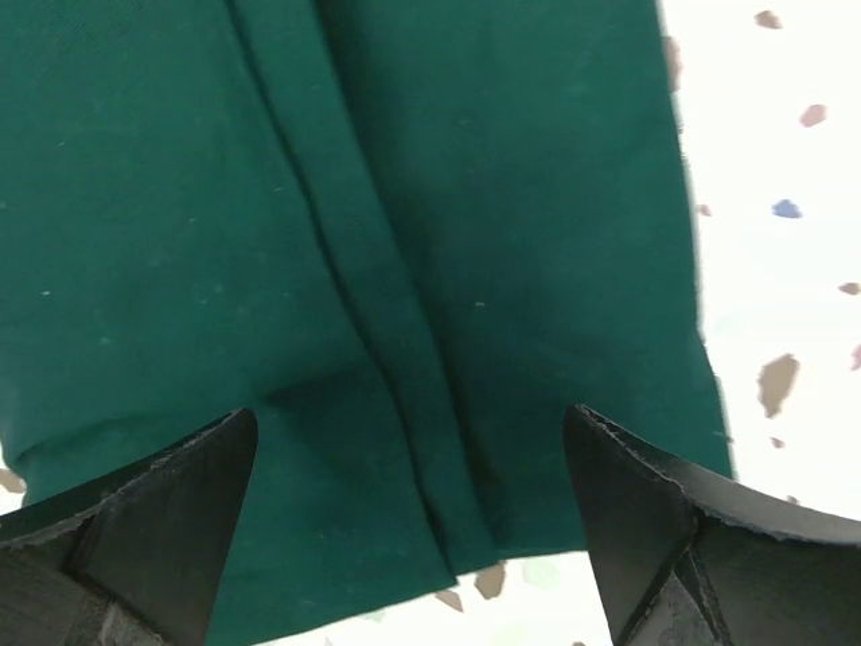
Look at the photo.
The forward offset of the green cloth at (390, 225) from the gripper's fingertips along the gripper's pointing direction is 0.06 meters.
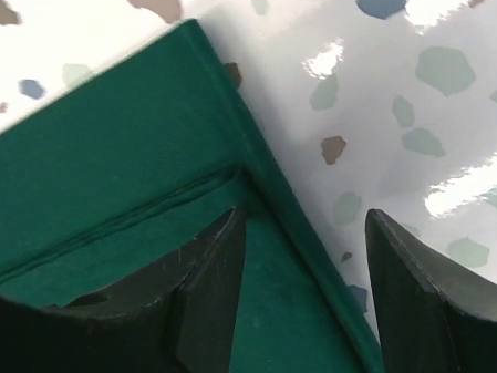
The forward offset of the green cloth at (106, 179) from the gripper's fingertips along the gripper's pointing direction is 0.02 meters.
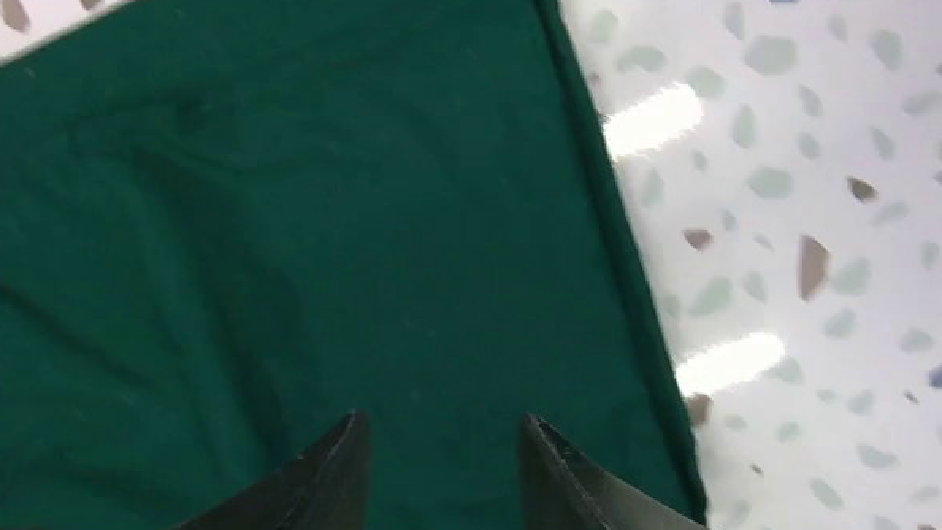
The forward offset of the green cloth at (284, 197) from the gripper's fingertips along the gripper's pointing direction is 0.16 meters.
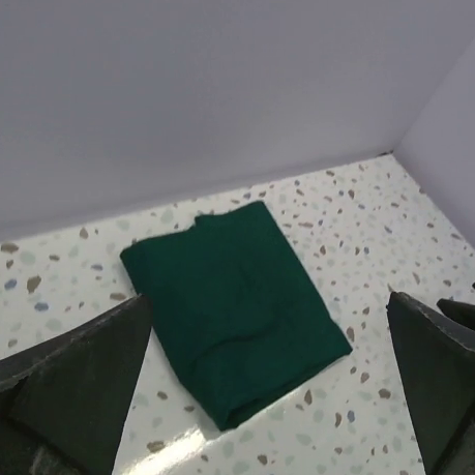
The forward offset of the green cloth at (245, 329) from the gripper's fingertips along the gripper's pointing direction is 0.20 meters.
